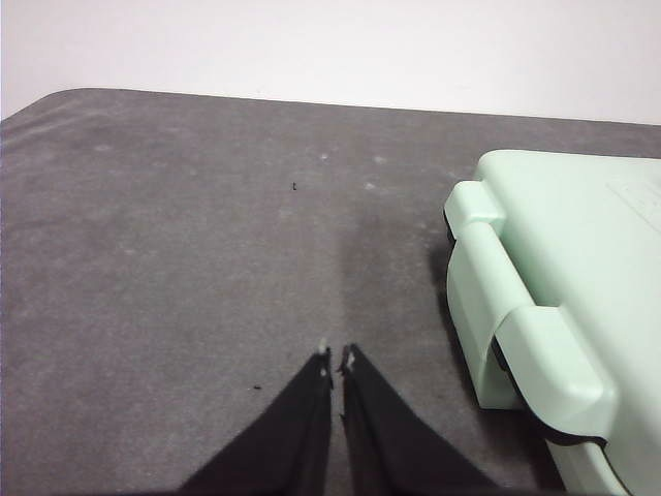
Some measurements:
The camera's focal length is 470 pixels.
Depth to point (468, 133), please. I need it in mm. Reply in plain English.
Point (468, 133) sits about 621 mm away.
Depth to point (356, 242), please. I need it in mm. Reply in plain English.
Point (356, 242) sits about 380 mm away.
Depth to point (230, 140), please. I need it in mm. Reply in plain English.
Point (230, 140) sits about 541 mm away.
